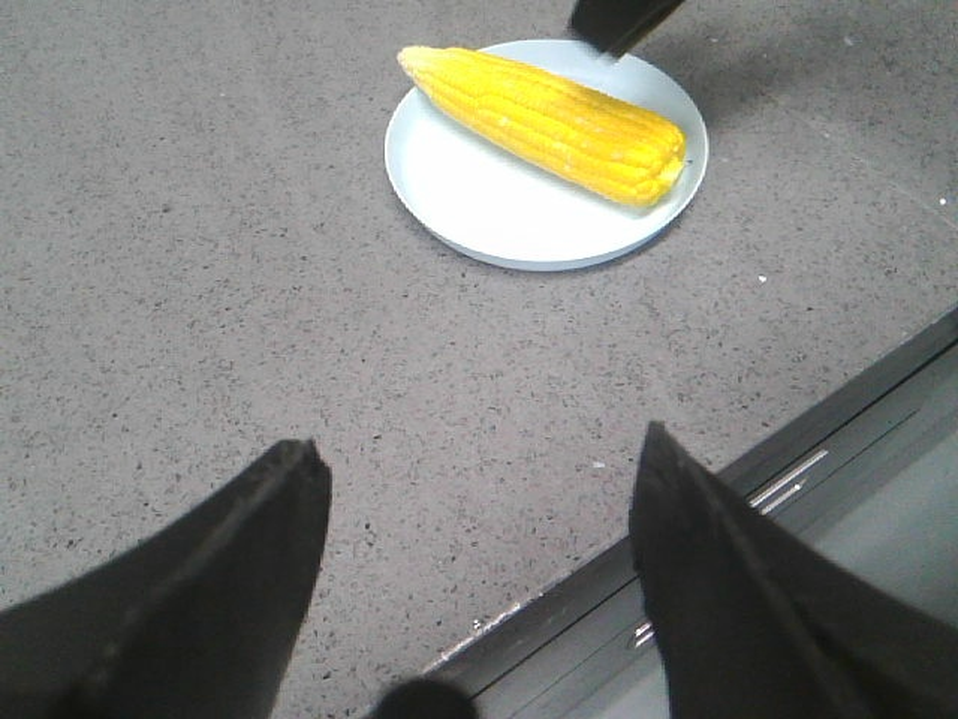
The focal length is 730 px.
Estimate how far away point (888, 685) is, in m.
0.062
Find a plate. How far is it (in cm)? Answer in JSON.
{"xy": [497, 208], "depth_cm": 40.8}
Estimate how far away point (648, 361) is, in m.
0.353
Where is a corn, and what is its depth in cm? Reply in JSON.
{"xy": [609, 146], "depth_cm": 37.8}
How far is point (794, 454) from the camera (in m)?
0.361
